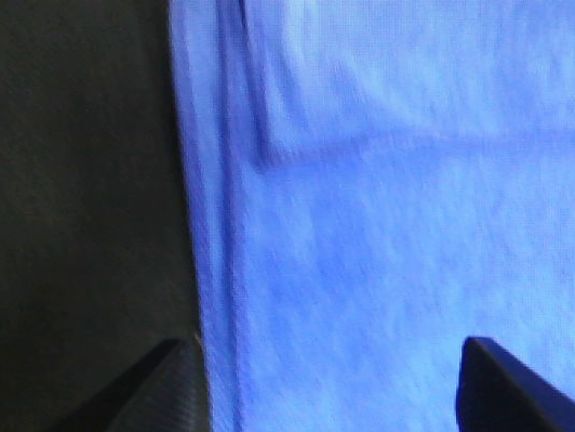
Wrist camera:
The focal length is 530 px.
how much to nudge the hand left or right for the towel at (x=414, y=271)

right 3.5cm

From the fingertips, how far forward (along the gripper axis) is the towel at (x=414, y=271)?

8.4cm

